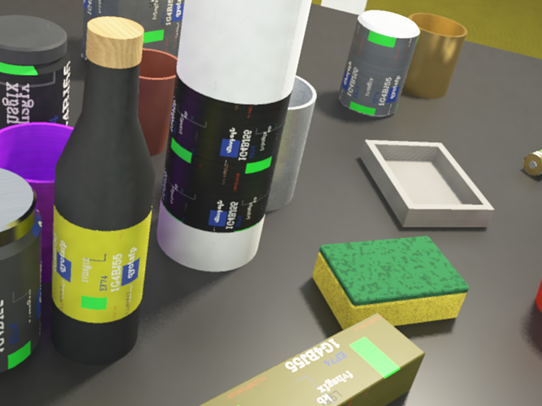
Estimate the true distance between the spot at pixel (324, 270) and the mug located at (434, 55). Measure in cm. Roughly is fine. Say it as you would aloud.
Forty-five centimetres.

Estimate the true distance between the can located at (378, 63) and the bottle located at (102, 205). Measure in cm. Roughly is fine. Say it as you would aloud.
Fifty-one centimetres.

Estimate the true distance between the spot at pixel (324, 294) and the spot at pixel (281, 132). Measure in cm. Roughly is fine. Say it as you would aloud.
Fourteen centimetres.

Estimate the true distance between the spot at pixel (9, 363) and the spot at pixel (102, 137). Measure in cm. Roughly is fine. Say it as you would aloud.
Seventeen centimetres.

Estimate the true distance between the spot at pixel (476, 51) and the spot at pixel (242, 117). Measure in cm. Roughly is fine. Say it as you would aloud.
Seventy-four centimetres.

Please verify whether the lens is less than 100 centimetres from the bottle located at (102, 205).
Yes.

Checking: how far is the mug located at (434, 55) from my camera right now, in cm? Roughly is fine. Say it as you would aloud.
Ninety-four centimetres.

